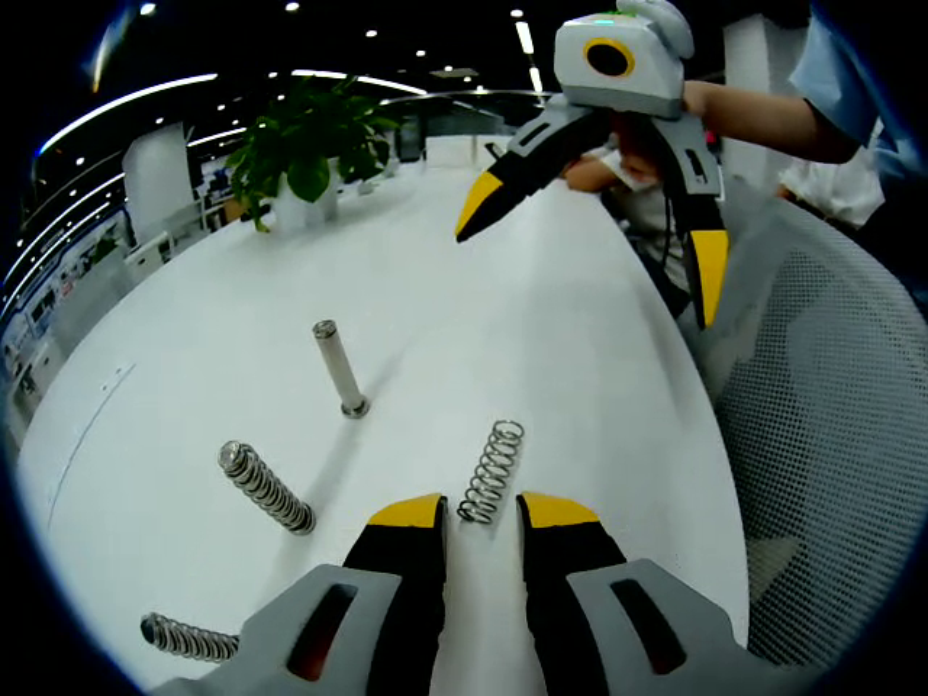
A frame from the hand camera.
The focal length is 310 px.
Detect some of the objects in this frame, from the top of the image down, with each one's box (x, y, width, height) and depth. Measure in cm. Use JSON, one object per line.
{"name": "green potted plant", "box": [228, 77, 169, 155], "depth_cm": 34.6}
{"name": "metal rod", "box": [313, 320, 57, 99], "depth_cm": 16.2}
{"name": "metal spring", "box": [457, 420, 68, 105], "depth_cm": 13.4}
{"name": "metal spring", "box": [219, 441, 96, 93], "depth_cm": 7.6}

